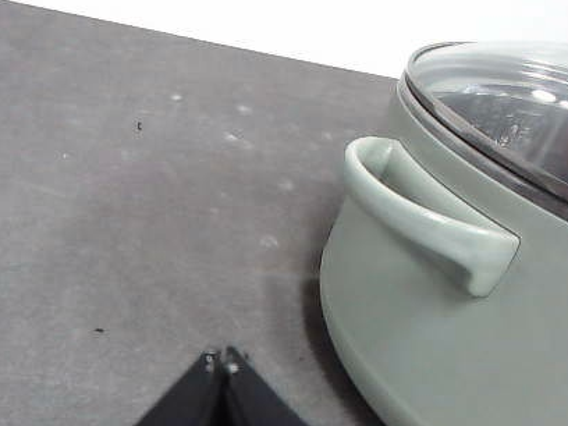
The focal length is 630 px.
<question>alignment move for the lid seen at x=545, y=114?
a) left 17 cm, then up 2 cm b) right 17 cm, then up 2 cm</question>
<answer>b</answer>
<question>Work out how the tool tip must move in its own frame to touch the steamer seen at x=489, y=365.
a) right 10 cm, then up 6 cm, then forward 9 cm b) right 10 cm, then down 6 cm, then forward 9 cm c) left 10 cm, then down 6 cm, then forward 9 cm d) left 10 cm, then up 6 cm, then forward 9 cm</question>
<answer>b</answer>
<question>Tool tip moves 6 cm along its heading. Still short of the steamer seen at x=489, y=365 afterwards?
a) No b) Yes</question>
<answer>b</answer>
